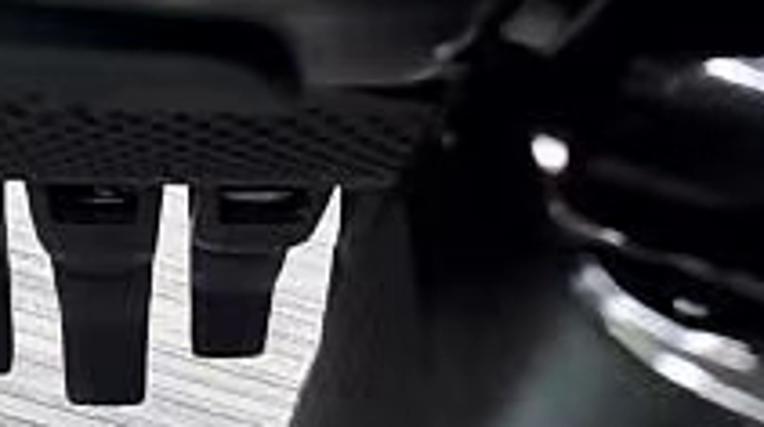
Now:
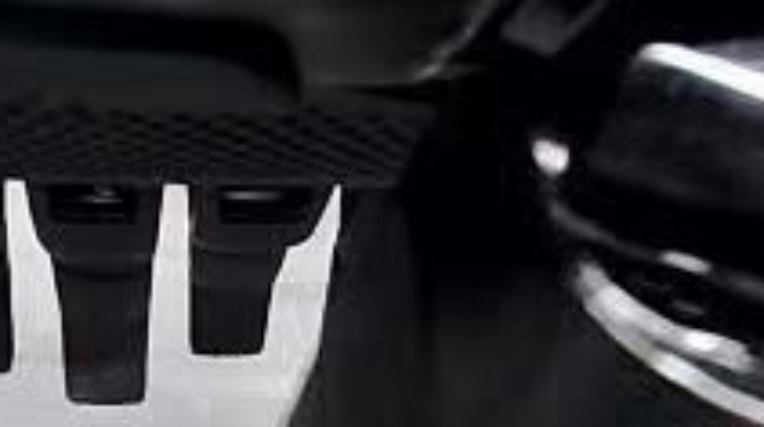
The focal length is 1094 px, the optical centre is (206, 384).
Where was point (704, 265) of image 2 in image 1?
on the gripper
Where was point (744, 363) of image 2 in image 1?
on the gripper
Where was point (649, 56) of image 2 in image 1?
on the gripper
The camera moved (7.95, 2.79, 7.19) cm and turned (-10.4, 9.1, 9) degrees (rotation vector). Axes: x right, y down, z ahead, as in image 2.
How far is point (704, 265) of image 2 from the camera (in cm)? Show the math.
Same point in image 1: it moves with the camera, so can't triangulate
Estimated depth ≈ 6.7 cm
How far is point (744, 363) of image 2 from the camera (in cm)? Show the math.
Same point in image 1: it moves with the camera, so can't triangulate
Estimated depth ≈ 6.3 cm
